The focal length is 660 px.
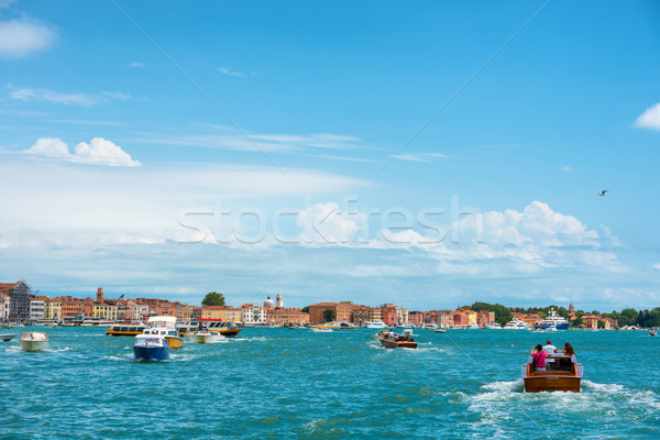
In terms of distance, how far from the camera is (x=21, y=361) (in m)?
55.3

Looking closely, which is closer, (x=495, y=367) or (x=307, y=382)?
(x=307, y=382)

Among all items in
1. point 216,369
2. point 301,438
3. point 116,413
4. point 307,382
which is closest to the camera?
point 301,438

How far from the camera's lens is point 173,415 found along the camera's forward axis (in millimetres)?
29125

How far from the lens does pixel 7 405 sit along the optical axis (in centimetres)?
3069

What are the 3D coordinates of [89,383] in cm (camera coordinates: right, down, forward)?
(-1471, 1000, 4028)

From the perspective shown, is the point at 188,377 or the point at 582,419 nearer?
the point at 582,419

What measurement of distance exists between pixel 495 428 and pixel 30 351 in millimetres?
55786

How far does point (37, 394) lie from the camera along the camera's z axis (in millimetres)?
34688

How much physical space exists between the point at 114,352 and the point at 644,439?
5802 centimetres

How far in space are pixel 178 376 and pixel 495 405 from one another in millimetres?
22454

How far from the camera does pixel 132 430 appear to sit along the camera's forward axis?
84.2ft

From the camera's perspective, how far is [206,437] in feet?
81.5

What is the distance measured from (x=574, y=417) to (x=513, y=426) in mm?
3394

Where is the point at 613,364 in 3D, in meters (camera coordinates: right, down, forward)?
(27.12, 13.85, 63.00)

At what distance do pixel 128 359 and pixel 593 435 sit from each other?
4510 cm

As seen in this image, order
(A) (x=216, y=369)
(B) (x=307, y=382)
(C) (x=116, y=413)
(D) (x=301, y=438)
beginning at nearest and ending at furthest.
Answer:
1. (D) (x=301, y=438)
2. (C) (x=116, y=413)
3. (B) (x=307, y=382)
4. (A) (x=216, y=369)

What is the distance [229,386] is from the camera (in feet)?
130

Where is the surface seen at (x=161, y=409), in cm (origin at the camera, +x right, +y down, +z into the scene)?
(-783, 879, 3050)

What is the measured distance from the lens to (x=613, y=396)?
34.9 m

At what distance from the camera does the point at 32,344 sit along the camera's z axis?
6800cm

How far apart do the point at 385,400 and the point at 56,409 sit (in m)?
15.9

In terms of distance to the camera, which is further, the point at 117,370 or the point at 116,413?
the point at 117,370
